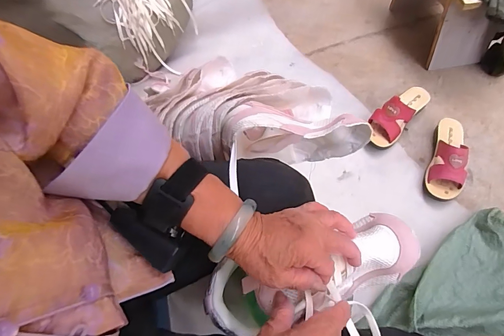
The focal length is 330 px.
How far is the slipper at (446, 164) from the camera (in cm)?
78.6
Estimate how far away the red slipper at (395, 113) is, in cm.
84.5
